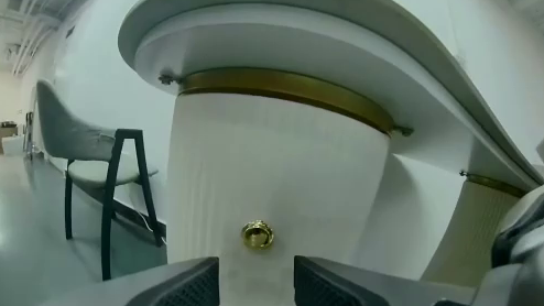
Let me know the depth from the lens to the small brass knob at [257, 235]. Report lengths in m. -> I'd estimate 0.147 m.
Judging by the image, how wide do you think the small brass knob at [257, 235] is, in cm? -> Close to 2.8 cm.
